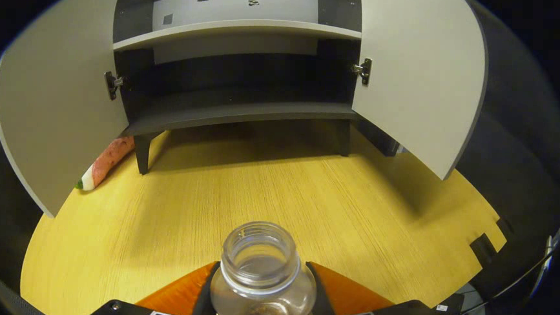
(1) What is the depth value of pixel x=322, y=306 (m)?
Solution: 0.084 m.
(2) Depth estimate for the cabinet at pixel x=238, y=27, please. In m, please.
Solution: 0.278 m.
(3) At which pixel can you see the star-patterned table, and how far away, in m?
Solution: Star-patterned table not visible.
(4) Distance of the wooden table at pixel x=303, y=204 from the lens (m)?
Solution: 0.303 m.
